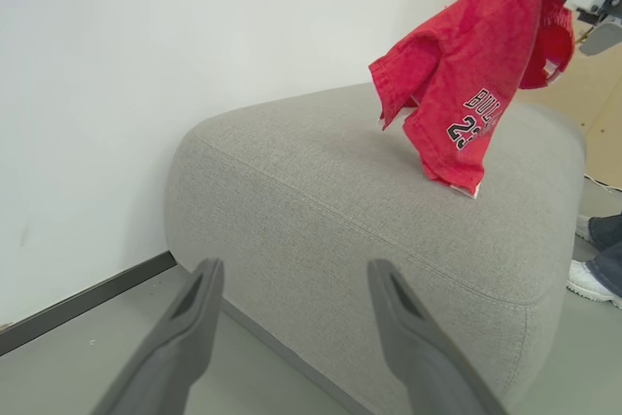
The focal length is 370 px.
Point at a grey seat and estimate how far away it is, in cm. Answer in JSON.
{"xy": [348, 205], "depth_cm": 41.5}
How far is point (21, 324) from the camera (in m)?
0.546
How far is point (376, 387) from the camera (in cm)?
43.4
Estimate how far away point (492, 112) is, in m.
0.396
